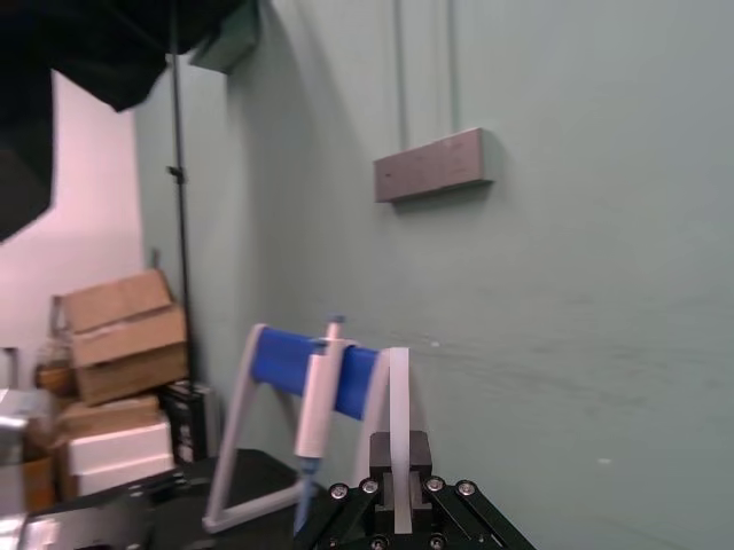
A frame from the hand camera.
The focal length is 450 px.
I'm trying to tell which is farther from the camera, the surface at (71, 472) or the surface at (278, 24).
The surface at (71, 472).

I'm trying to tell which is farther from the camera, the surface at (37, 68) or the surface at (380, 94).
The surface at (37, 68).

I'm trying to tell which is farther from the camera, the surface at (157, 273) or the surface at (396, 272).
The surface at (157, 273).

